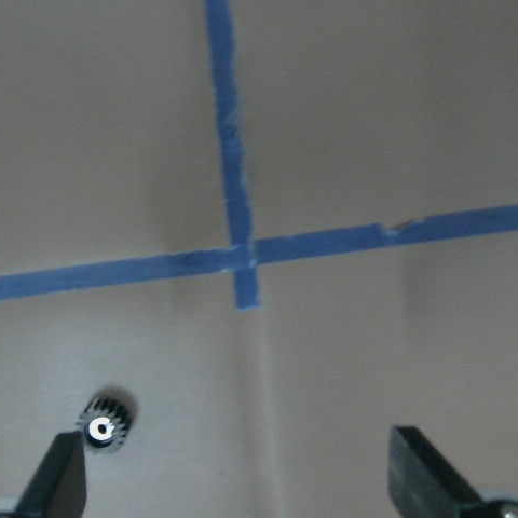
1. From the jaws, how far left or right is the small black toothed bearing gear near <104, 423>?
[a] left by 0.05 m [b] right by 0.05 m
[a]
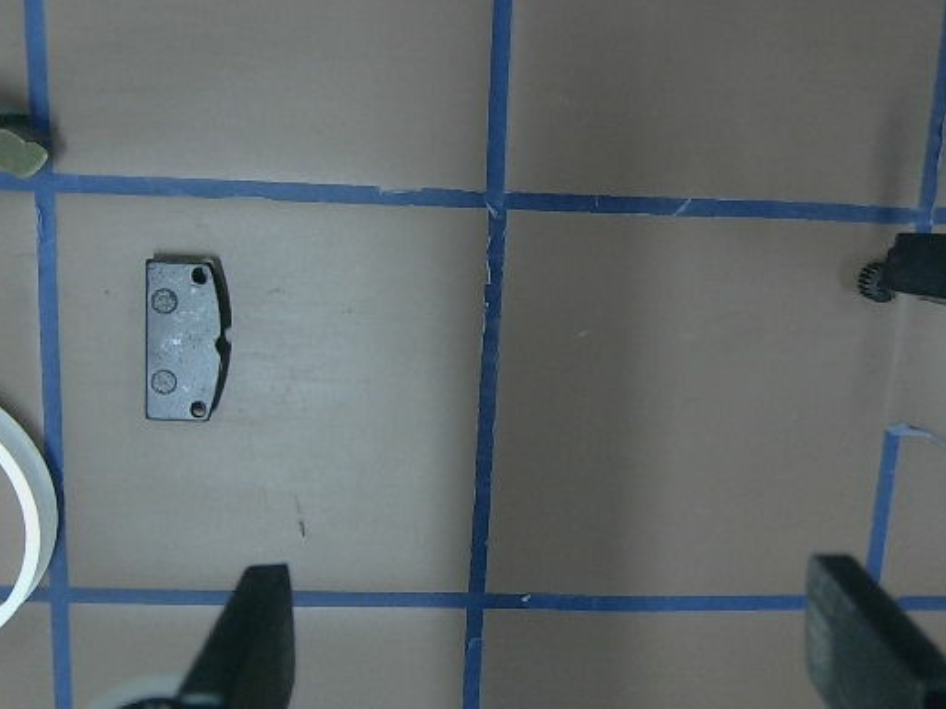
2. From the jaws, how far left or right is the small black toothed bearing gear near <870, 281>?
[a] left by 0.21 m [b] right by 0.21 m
[b]
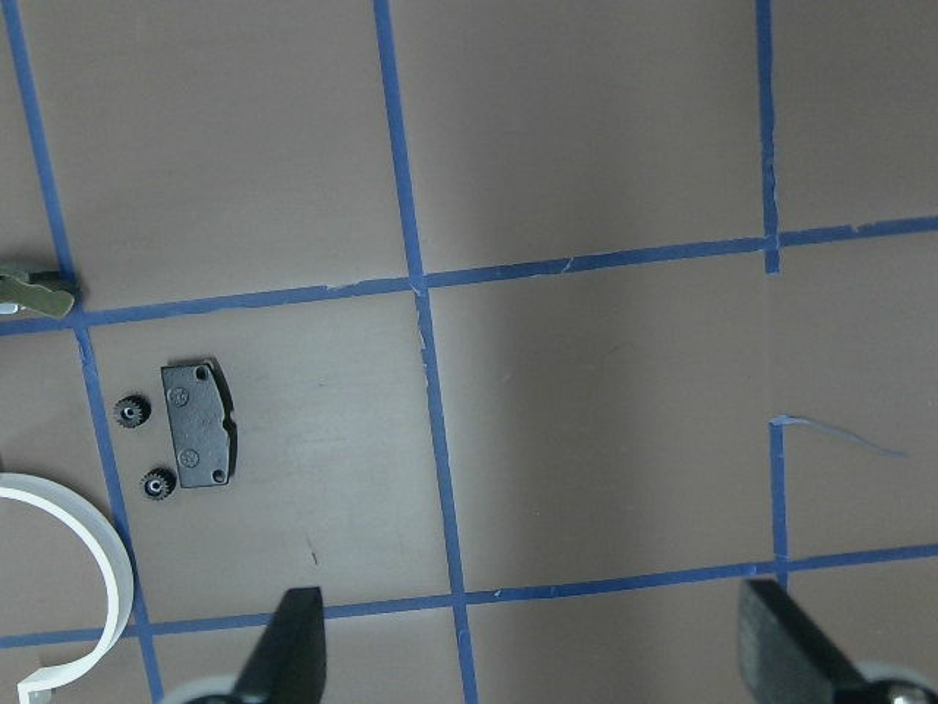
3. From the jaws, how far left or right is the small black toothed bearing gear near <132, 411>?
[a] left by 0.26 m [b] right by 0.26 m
[a]
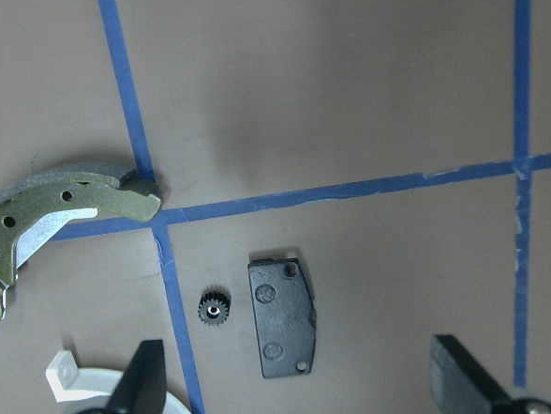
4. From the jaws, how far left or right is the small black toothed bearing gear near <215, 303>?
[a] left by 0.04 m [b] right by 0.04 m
[a]
